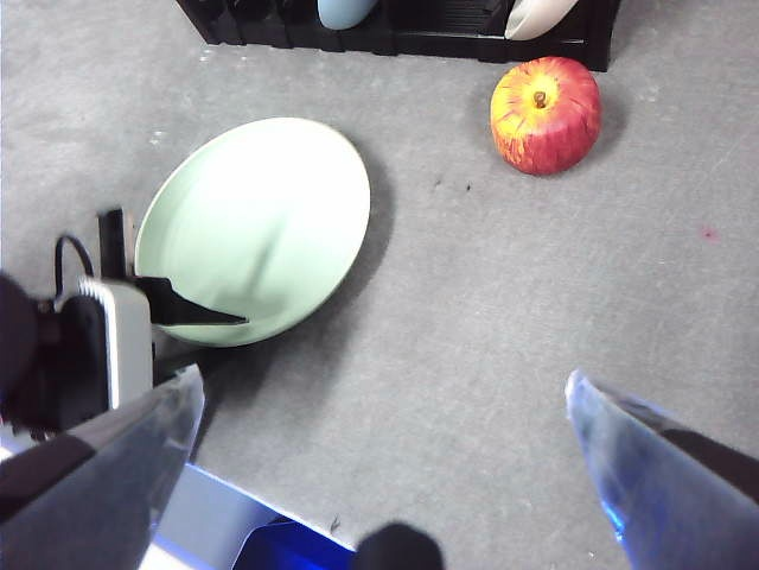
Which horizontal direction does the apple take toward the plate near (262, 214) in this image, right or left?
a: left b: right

a

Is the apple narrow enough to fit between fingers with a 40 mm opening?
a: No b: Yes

a

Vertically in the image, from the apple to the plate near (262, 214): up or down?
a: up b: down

b

